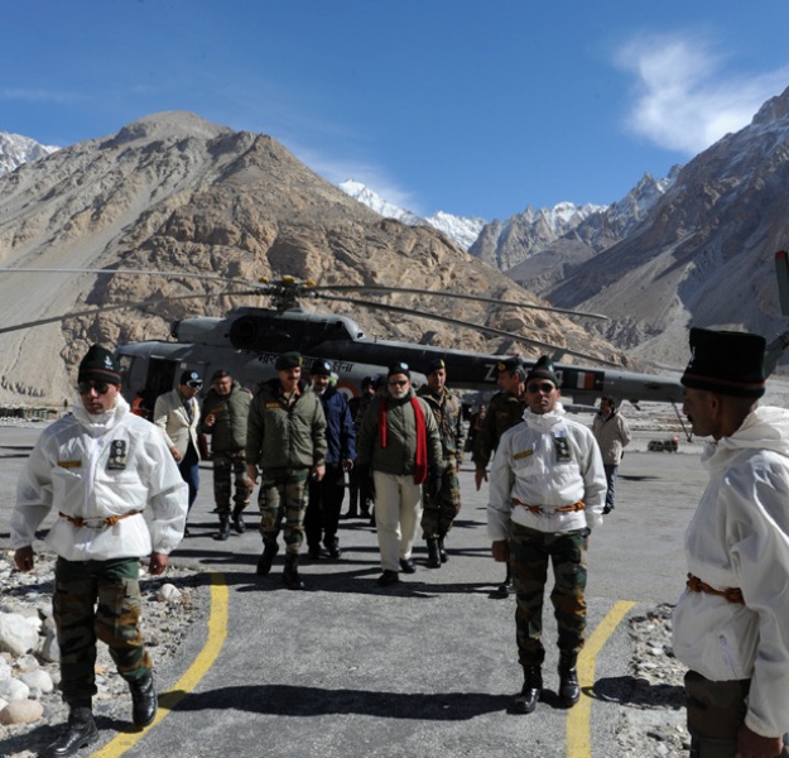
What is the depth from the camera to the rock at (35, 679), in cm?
413.3
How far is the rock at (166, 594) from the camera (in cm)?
577.9
